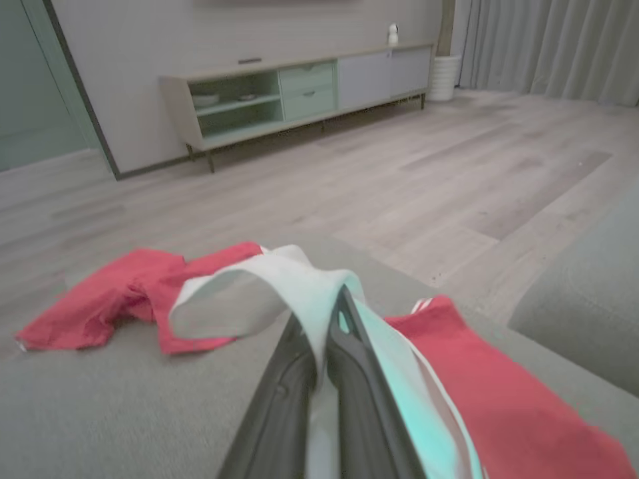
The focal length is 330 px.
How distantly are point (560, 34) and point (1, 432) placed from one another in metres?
4.124

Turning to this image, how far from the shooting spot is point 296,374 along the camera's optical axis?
0.228 ft

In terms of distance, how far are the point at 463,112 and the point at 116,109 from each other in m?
2.511

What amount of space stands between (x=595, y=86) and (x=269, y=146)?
112.37 inches

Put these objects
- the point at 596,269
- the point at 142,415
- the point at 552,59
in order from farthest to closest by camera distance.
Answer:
the point at 552,59 → the point at 596,269 → the point at 142,415

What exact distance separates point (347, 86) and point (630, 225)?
6.955ft

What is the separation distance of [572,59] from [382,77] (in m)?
1.847

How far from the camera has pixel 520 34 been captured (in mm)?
3183

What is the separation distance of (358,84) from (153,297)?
240.6 cm

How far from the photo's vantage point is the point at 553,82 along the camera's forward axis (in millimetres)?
3060

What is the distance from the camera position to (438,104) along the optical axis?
310.8cm

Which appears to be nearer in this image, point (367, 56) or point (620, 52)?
point (367, 56)

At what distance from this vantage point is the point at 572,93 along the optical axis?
2978mm

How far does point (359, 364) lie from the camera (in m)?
0.069

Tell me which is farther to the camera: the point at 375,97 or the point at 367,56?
the point at 375,97

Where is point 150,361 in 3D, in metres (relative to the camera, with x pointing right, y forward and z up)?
(-0.182, 0.344, -0.132)

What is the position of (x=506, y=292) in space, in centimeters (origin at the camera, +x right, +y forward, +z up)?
(54.3, 93.6, -15.4)

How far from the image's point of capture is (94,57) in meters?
1.733

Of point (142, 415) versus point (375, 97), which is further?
point (375, 97)

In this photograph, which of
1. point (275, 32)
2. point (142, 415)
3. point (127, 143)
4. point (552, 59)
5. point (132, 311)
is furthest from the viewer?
point (552, 59)

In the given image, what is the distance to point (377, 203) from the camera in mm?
1493

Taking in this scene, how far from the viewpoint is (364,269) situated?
0.477 metres

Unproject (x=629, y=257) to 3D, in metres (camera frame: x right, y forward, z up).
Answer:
(0.452, 0.461, -0.026)
